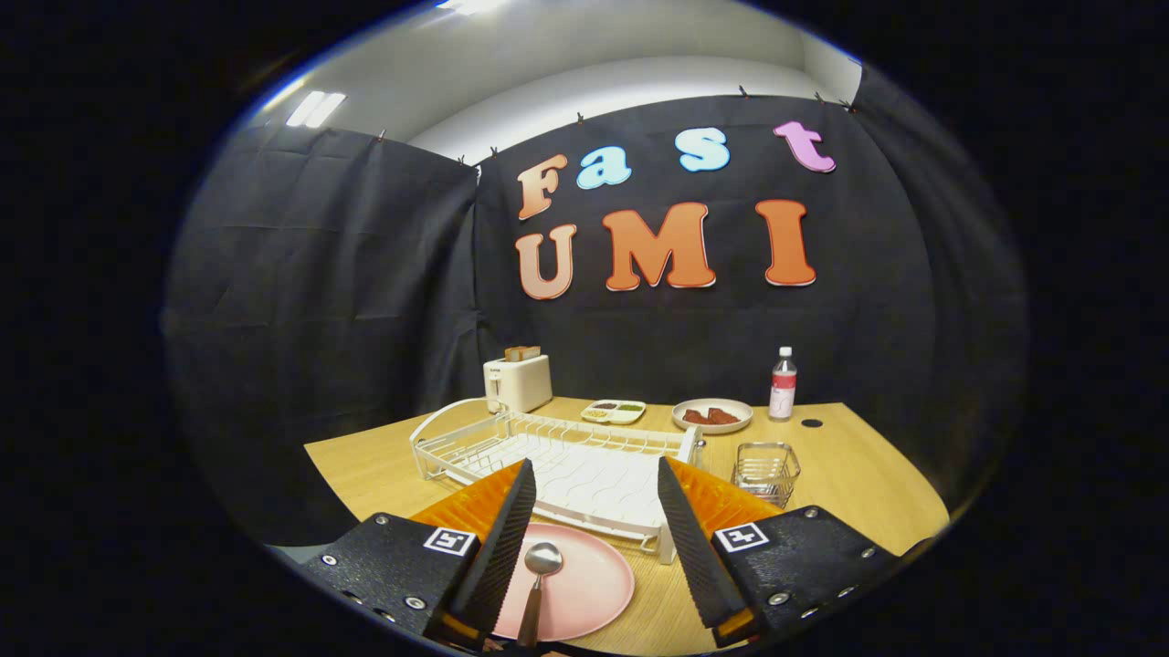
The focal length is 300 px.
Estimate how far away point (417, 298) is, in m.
1.007
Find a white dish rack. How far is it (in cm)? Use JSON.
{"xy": [557, 457], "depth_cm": 48.9}
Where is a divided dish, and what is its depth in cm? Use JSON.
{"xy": [614, 412], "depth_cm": 72.9}
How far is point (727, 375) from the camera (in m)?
0.805
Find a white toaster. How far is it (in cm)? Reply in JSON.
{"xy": [517, 380], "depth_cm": 73.7}
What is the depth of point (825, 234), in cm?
63.3
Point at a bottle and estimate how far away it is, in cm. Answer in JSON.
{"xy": [783, 385], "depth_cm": 56.9}
